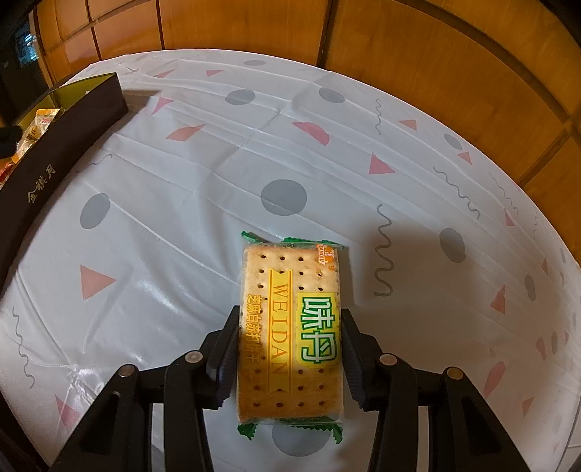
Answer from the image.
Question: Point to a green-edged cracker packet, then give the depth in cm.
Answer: (292, 291), 11 cm

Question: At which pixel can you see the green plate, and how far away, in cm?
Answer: not in the image

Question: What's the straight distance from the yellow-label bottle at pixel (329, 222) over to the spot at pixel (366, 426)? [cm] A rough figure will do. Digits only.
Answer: can't see any yellow-label bottle

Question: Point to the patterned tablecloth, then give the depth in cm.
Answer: (178, 215), 14 cm

